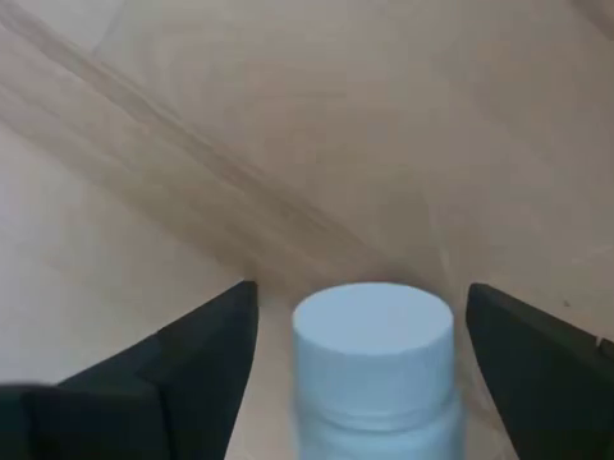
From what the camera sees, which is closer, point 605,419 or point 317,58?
point 605,419

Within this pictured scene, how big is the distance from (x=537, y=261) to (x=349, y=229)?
5.5 cm

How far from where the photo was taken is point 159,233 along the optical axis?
10.1 cm

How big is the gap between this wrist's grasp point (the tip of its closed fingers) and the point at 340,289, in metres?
0.007

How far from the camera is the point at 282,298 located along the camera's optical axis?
10.8 centimetres

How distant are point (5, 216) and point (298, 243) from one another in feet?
0.22

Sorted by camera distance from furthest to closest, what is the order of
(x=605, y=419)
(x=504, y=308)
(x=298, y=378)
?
(x=298, y=378), (x=504, y=308), (x=605, y=419)

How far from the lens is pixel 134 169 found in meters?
0.10

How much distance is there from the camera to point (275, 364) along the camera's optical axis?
0.11m

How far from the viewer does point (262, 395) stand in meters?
0.11

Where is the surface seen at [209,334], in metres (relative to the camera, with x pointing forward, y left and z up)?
(0.073, 0.017, -0.018)

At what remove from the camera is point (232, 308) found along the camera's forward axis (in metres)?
0.08

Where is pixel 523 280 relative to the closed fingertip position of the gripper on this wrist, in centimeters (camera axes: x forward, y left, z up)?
(0.6, -4.6, 0.4)

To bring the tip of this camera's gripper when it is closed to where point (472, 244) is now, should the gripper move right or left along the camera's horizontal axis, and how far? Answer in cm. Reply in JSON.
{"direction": "right", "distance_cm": 2.9}

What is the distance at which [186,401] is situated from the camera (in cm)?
6.3

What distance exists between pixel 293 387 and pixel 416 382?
1.37 inches

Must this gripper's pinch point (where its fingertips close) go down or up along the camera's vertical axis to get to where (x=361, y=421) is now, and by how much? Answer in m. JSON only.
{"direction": "down", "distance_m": 0.027}

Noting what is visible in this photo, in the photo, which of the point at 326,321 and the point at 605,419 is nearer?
the point at 605,419

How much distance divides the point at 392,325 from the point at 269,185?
4.5 cm

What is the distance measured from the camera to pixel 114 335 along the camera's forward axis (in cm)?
10.6

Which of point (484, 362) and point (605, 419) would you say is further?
point (484, 362)

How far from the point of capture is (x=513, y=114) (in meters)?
0.10

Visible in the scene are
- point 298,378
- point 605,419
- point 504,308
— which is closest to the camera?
point 605,419

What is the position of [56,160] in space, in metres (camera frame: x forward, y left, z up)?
(0.095, 0.056, 0.016)

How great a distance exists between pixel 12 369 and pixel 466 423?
4.88 inches

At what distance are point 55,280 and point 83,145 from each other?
0.03 metres

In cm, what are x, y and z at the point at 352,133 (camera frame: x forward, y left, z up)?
(10.0, -1.1, 2.3)
